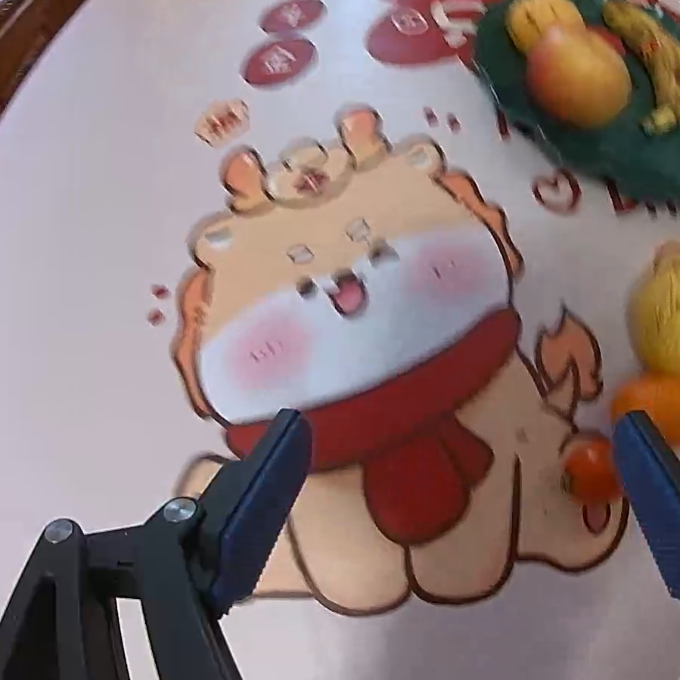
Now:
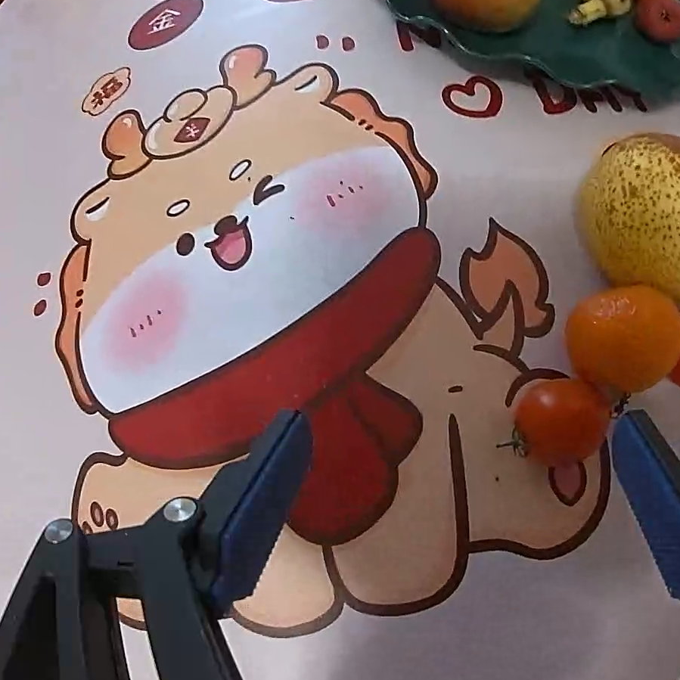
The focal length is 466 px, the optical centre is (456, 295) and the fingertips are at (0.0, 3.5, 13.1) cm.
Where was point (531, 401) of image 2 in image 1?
[578, 453]
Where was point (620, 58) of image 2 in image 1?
out of view
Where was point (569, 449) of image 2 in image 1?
[601, 492]
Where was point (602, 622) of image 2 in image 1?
[614, 631]
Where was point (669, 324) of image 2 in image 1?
out of view
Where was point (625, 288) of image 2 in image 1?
[659, 374]
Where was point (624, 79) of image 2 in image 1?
out of view
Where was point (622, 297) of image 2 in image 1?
[657, 385]
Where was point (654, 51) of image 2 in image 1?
out of view
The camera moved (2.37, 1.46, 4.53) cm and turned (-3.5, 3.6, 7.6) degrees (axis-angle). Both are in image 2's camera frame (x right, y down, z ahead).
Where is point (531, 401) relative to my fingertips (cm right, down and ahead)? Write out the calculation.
Match in image 1: (578, 453)
Lens distortion: too large to triangulate
Depth by eye ≈ 13.9 cm
Right of the camera = (x - centre x) * depth / focal length = (531 - 456) * 13.9 / 466 = 2.2 cm
Down from the camera = (y - centre y) * depth / focal length = (401 - 295) * 13.9 / 466 = 3.2 cm
From the fingertips = (right, down, depth) - fingertips = (2.2, 3.2, 13.9) - (0.0, 3.5, 13.1) = (2.2, -0.3, 0.8) cm
Would closing now pinch that exact spot? maybe
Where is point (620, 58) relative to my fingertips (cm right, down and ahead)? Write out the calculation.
Match in image 1: out of view, so can't triangulate
Depth by eye ≈ 22.4 cm
Right of the camera ≈ 9.2 cm
Down from the camera ≈ -13.2 cm
From the fingertips = (right, down, depth) - fingertips = (9.2, -13.2, 22.4) - (0.0, 3.5, 13.1) = (9.2, -16.7, 9.3) cm
Would closing now pinch that exact spot? no
